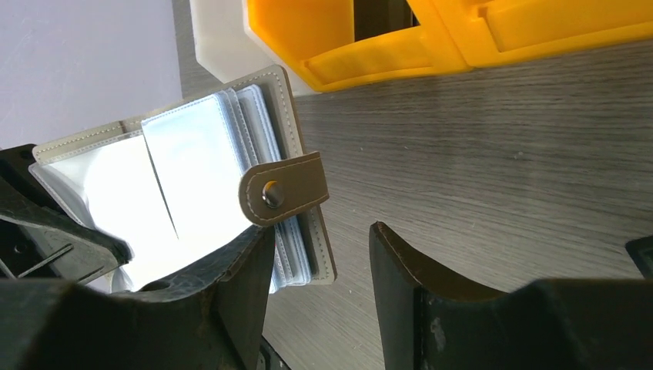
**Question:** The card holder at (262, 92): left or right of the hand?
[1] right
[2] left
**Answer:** [2] left

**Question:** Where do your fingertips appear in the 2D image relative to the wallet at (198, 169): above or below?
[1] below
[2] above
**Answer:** [1] below

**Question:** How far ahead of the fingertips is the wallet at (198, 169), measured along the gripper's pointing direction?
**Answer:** 22 mm

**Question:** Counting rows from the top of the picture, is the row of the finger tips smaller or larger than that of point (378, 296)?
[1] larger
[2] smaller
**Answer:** [2] smaller

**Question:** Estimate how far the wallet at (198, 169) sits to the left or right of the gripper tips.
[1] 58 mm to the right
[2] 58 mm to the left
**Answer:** [2] 58 mm to the left

